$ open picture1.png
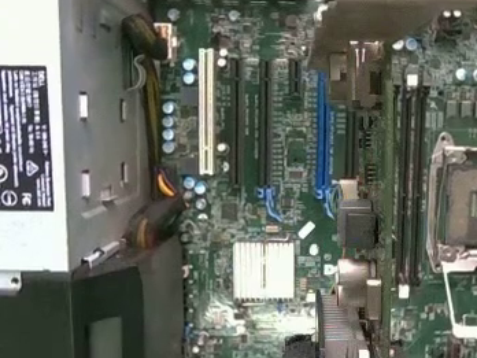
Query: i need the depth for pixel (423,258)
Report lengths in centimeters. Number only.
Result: 38.2
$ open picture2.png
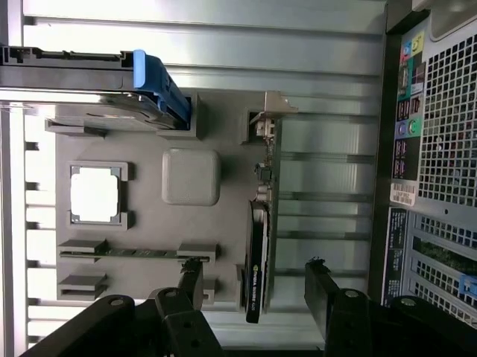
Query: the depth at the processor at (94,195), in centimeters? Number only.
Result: 27.0
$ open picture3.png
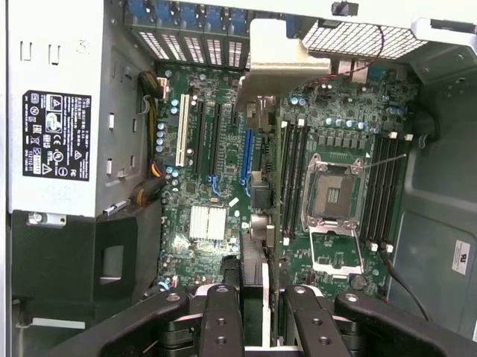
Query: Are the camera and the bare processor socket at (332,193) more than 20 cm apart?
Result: Yes.
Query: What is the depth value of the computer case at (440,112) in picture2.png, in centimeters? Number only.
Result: 21.6
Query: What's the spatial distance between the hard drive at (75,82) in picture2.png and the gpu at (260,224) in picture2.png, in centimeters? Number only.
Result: 14.4
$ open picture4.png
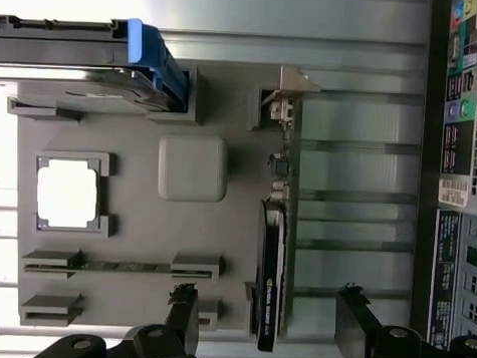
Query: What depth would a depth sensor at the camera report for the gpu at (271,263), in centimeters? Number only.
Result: 23.5
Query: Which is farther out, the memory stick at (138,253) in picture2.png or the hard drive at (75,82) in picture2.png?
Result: memory stick
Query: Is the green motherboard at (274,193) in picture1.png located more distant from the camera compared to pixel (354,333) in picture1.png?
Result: Yes.
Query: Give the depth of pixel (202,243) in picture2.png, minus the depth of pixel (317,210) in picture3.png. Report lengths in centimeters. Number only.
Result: -8.8
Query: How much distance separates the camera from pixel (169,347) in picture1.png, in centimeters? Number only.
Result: 34.3
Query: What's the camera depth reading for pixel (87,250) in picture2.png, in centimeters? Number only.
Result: 26.5
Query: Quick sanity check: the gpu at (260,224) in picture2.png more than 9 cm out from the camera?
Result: Yes.
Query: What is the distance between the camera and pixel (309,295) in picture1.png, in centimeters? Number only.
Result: 39.2
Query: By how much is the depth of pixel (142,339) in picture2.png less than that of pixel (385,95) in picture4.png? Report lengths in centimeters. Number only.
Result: 21.4
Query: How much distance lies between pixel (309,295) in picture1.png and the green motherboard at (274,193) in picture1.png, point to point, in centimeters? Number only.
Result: 7.9
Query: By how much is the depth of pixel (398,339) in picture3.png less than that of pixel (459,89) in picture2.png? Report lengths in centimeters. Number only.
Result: 11.4
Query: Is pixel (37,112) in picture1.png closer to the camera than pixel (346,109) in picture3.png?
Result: Yes.
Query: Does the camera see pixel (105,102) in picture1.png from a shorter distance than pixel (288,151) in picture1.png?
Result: Yes.
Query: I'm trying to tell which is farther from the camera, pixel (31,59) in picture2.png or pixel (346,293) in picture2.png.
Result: pixel (31,59) in picture2.png
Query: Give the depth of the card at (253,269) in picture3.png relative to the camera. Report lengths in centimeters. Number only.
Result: 12.7
